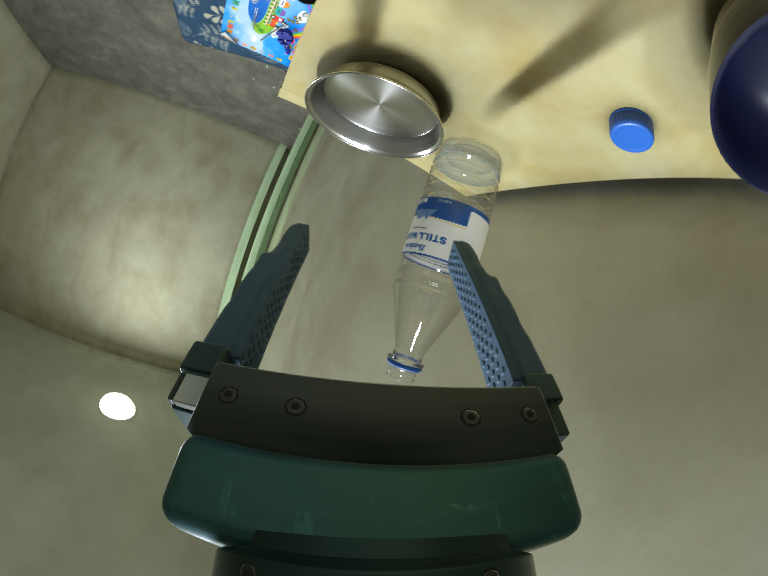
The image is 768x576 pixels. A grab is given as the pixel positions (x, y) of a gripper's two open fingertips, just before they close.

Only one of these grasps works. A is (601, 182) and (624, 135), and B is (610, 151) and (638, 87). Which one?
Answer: B

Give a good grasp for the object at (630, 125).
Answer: [[593, 123], [668, 130]]

